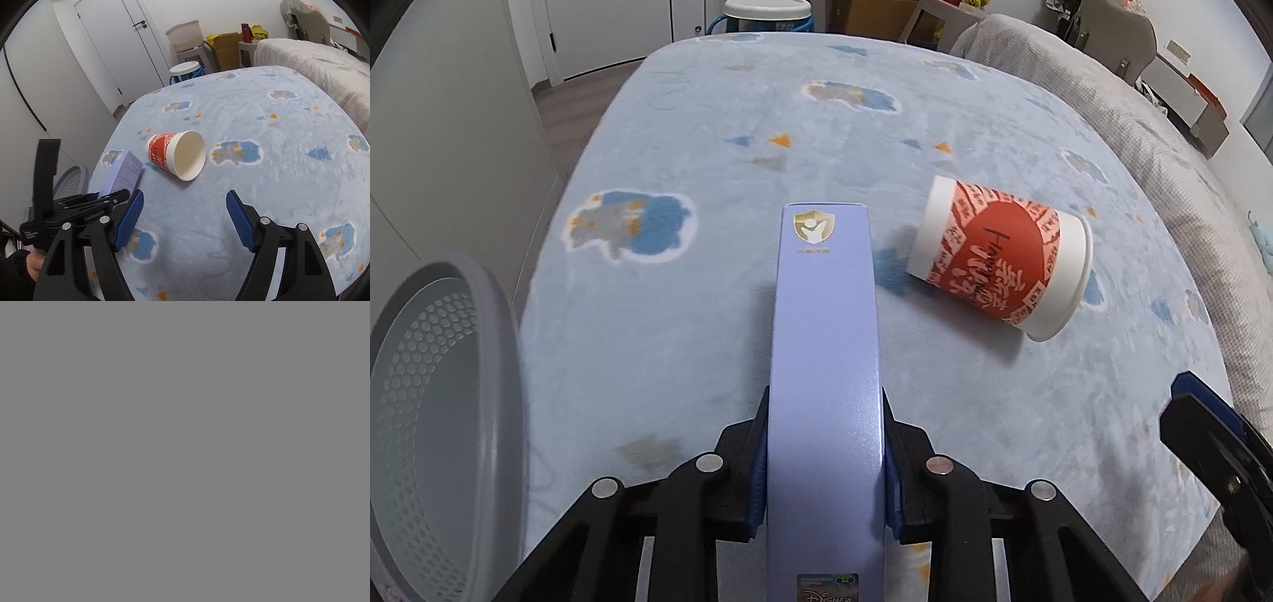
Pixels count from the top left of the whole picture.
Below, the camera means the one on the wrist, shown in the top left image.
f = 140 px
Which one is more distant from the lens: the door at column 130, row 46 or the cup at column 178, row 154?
Farther: the door
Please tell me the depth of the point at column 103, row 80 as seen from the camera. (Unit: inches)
The camera is 59.7 in from the point at column 103, row 80.
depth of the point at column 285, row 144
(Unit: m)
Roughly 0.194 m.
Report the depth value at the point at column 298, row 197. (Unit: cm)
That's 13.6 cm.
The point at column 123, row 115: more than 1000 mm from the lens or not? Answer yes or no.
Yes.
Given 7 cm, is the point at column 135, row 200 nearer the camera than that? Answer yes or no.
No.
